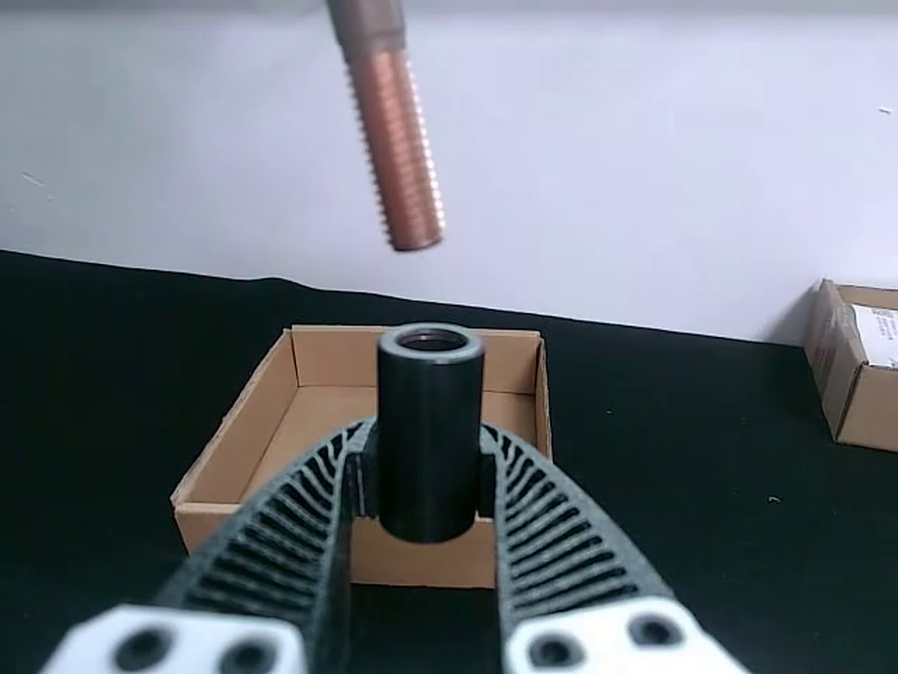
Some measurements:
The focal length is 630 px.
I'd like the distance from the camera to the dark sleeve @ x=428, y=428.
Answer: ~0.112 m
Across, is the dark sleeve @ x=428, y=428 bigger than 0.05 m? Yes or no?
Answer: no
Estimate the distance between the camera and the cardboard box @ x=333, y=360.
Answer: ~0.386 m
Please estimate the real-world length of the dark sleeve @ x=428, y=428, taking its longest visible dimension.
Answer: ~0.041 m
